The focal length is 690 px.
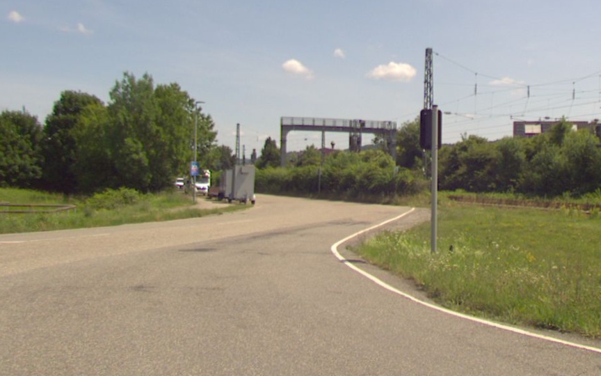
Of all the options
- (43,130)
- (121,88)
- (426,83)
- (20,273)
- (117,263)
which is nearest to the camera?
(20,273)

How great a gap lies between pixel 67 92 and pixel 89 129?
1902 cm

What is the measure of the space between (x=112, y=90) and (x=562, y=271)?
162 feet

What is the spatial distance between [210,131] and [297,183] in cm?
1033

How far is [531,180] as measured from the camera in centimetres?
6844

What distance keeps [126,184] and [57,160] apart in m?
20.9

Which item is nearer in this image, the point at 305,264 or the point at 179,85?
the point at 305,264

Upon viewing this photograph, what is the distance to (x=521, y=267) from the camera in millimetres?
10266

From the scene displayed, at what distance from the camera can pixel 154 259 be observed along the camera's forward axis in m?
13.1

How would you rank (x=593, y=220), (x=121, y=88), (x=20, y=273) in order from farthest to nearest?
(x=121, y=88)
(x=593, y=220)
(x=20, y=273)

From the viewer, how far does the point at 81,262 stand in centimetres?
1232

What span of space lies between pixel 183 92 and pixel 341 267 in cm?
5770

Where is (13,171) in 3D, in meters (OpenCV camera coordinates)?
(-29.95, -1.75, 76.58)

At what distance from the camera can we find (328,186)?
60962 millimetres

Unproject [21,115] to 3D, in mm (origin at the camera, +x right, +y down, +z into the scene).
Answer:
(-31380, -8101, 82124)

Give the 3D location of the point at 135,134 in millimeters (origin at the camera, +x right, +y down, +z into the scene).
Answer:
(-12415, -4027, 54232)

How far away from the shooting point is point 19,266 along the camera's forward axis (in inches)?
470

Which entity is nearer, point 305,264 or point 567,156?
point 305,264

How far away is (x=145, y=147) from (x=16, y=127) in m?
31.6

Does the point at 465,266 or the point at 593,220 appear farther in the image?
the point at 593,220

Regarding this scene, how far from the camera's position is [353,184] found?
56.3 metres

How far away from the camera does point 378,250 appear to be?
14231mm

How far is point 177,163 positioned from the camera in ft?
184
